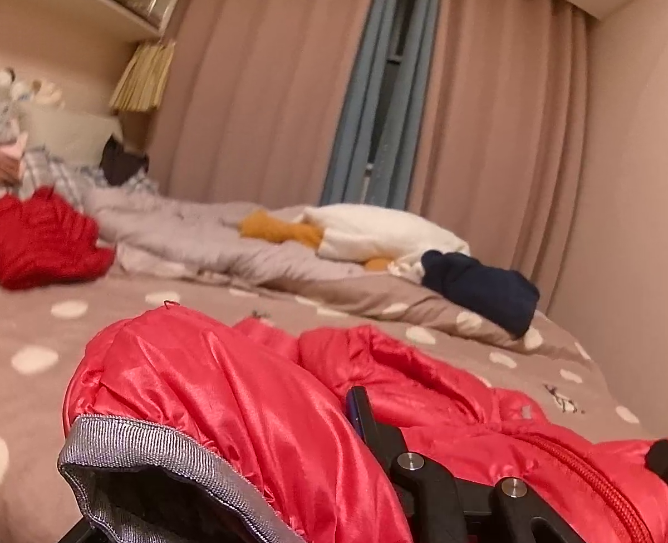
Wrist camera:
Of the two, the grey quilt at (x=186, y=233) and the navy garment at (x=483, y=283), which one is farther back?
The grey quilt
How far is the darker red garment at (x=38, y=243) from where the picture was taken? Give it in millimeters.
506 millimeters
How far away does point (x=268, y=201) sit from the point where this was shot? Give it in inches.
64.4 inches
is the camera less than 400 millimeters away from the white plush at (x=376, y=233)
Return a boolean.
False
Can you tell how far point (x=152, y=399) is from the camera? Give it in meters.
0.059 meters
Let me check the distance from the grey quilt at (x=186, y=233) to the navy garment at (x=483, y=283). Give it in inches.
32.8 inches
